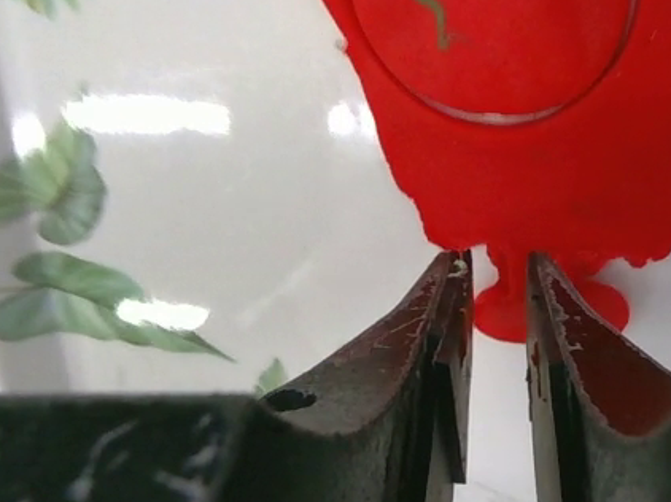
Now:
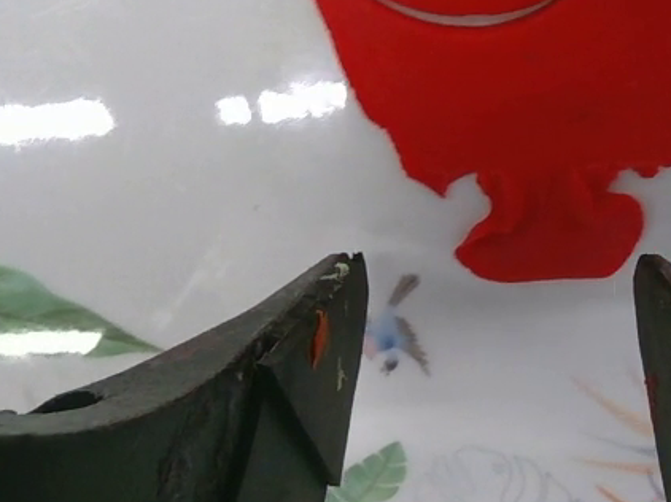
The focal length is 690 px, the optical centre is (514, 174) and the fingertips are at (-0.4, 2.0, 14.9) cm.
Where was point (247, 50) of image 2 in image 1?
[312, 123]
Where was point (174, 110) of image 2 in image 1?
[254, 163]
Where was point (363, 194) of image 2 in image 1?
[395, 248]
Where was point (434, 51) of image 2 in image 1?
[457, 140]
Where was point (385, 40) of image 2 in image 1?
[417, 127]
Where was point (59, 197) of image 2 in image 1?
[161, 220]
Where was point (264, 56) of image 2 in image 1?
[325, 129]
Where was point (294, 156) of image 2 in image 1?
[344, 210]
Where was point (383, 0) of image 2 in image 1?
[418, 95]
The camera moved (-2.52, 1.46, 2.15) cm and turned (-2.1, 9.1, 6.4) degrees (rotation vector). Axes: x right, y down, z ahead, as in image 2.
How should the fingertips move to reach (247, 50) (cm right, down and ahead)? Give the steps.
Same point in image 1: (312, 123)
Lens distortion: small
Corrected for the turn = (312, 123) rotated by (2.1, -9.1, -6.4) degrees = (179, 124)
Disparity in y = 124 − 50 = 74 px
Pixels from centre = 124 − 174 = -50 px
Depth = (focal length × move down − pixels from centre × move ahead) ÷ disparity = (690 × 1.46 − (-50) × 2.15) ÷ 74 = (1007.4 − (-107.5)) ÷ 74 = 1114.9 ÷ 74 = 15.1 cm
Right of the camera = (x − centre x) × depth ÷ focal length = (247 − 514) × 15.1 ÷ 690 = -5.8 cm
Down from the camera = (y − centre y) × depth ÷ focal length = (50 − 174) × 15.1 ÷ 690 = -2.7 cm
From the fingertips = (right, down, depth) − fingertips = (-5.8, -2.7, 15.1) − (-0.4, 2.0, 14.9) = (-5.4, -4.7, 0.2) cm
Between the fingers? no
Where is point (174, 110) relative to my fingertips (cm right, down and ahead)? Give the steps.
Same point in image 1: (254, 163)
Lens distortion: small
Corrected for the turn = (254, 163) rotated by (2.1, -9.1, -6.4) degrees = (119, 174)
Disparity in y = 174 − 110 = 64 px
Pixels from centre = 174 − 174 = 0 px
Depth = (focal length × move down − pixels from centre × move ahead) ÷ disparity = (690 × 1.46 − 0 × 2.15) ÷ 64 = (1007.4 − 0) ÷ 64 = 1007.4 ÷ 64 = 15.7 cm
Right of the camera = (x − centre x) × depth ÷ focal length = (174 − 514) × 15.7 ÷ 690 = -7.7 cm
Down from the camera = (y − centre y) × depth ÷ focal length = (110 − 174) × 15.7 ÷ 690 = -1.5 cm
From the fingertips = (right, down, depth) − fingertips = (-7.7, -1.5, 15.7) − (-0.4, 2.0, 14.9) = (-7.3, -3.5, 0.8) cm
Between the fingers? no
